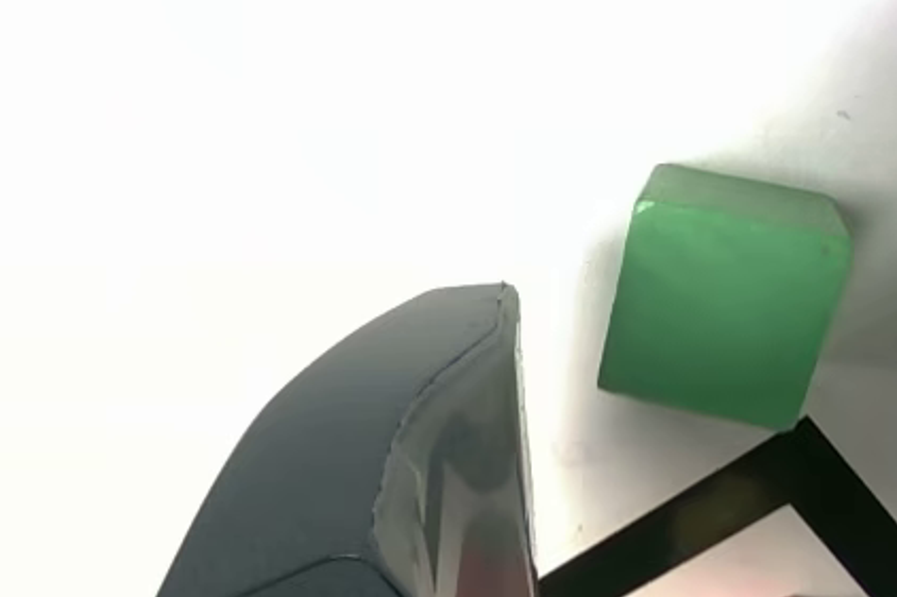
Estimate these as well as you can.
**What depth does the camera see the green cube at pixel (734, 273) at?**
Its depth is about 15.2 cm.

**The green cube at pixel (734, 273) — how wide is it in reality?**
My estimate is 3.9 cm.

